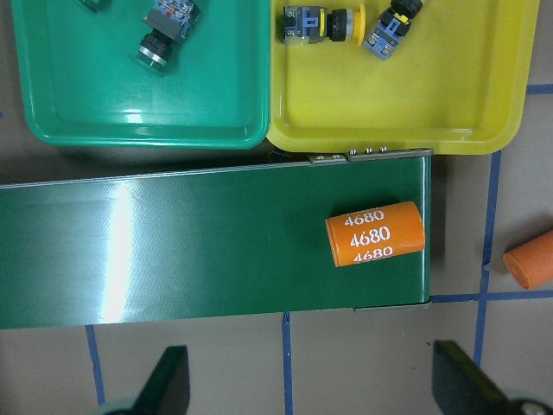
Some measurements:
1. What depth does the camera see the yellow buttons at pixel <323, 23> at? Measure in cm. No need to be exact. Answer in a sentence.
That's 37 cm.
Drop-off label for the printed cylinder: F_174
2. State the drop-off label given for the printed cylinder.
The drop-off label for the printed cylinder is F_174.
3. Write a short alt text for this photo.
An orange cylinder marked 4680 lies on a green conveyor-like surface beside a green tray and a yellow tray holding push-button parts.
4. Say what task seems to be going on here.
A robot or hand-held gripper seems to be sorting parts into trays by colour.
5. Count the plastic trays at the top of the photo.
There are two plastic trays at the top of the photo.
